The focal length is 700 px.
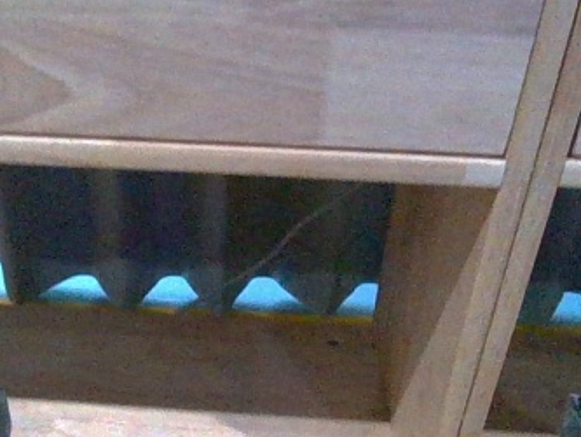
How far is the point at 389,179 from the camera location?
439 mm

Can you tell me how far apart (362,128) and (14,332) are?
0.569m

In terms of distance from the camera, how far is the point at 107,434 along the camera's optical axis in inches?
26.50

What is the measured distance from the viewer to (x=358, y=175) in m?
0.438

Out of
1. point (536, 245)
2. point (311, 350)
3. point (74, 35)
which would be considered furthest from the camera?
point (311, 350)

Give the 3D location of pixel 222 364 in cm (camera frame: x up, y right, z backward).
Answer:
(-16.7, -7.8, -78.7)

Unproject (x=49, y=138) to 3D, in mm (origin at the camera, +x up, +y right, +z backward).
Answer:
(49, -148, -420)

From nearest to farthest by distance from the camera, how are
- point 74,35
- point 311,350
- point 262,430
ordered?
1. point 74,35
2. point 262,430
3. point 311,350

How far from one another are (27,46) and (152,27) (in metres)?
0.074

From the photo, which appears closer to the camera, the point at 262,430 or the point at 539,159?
the point at 539,159

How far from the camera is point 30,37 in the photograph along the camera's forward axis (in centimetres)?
39.1

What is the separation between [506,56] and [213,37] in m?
0.163

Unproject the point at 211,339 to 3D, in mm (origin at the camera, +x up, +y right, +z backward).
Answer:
(-147, -95, -829)

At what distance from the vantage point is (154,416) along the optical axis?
702mm

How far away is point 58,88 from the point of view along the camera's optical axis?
40.5cm

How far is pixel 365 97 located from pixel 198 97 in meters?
0.097

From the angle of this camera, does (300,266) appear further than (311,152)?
Yes

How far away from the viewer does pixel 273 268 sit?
2.821ft

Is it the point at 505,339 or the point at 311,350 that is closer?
the point at 505,339

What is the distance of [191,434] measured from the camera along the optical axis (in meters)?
0.683

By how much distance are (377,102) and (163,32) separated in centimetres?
12.8

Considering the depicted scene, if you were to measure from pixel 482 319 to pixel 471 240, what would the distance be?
60 millimetres

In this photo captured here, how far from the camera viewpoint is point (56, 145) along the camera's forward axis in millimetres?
422
